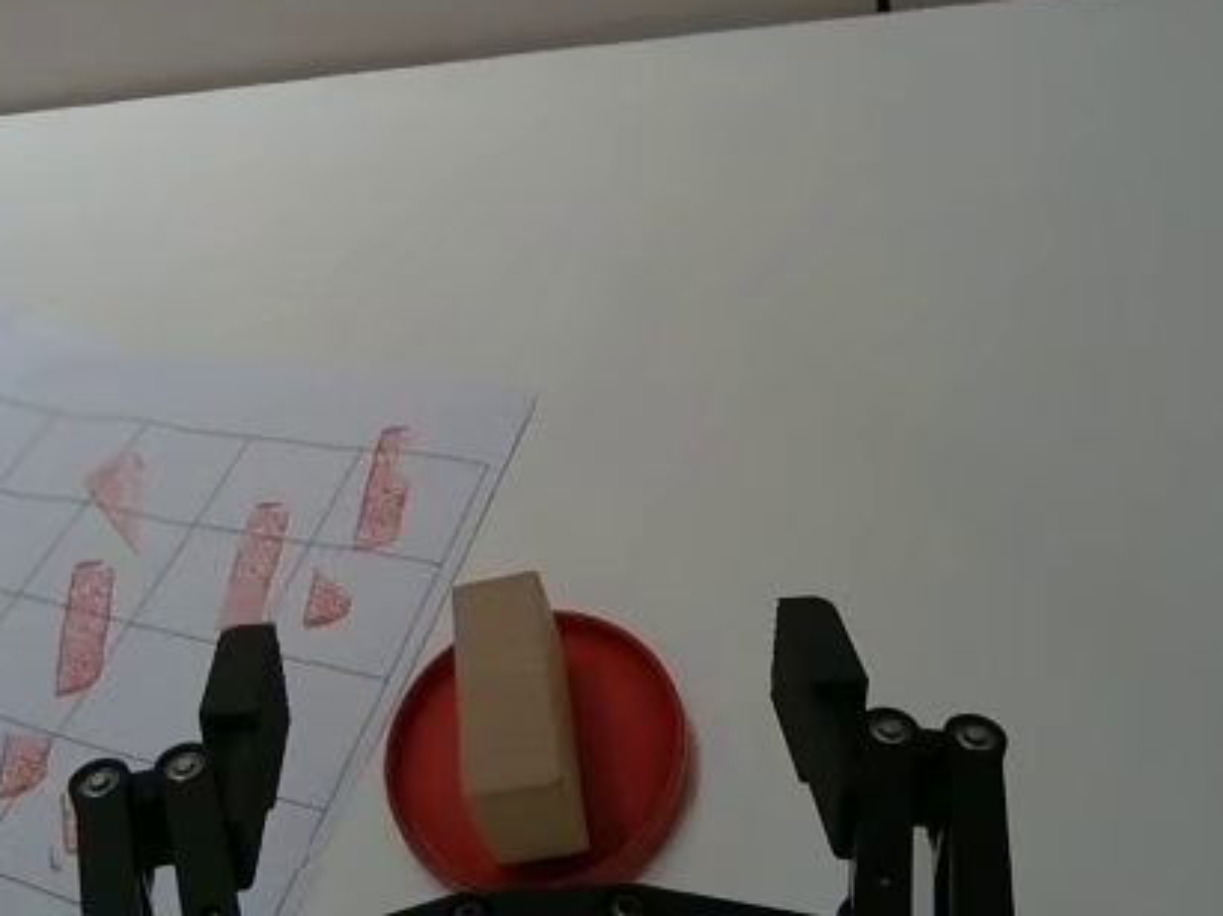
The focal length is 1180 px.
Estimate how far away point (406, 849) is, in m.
0.24
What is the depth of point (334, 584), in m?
0.29
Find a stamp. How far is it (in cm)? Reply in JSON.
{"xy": [513, 715], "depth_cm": 21.2}
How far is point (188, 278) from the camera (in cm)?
39.8
